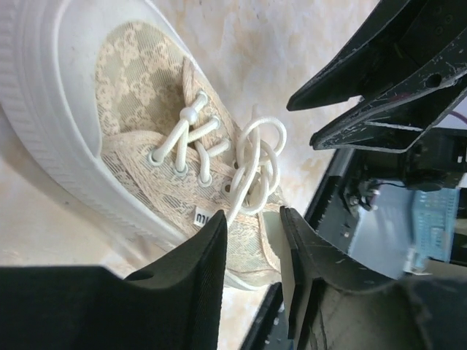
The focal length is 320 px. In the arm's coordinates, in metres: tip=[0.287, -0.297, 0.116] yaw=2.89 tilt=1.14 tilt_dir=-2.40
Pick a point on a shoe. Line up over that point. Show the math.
Shoe: at (95, 144)
Going straight down, the gripper lands at: (195, 208)
Error right in the picture ≈ -0.054 m
Error up in the picture ≈ 0.033 m
Picture right, in the arm's axes = (cos(yaw), sin(yaw)) = (cos(2.89), sin(2.89)) = (-0.969, 0.249)
Picture up, in the arm's axes = (-sin(yaw), cos(yaw)) = (-0.249, -0.969)
Move = error right × picture right + error up × picture up = -0.054 × (-0.969, 0.249) + 0.033 × (-0.249, -0.969) = (0.044, -0.045) m
Target = tip + move = (0.287, -0.297) + (0.044, -0.045) = (0.331, -0.342) m
Distance to move = √(0.044² + (-0.045)²) = 0.063 m
Lined up already (within 0.02 m)? 0.063 ≥ 0.02, so no
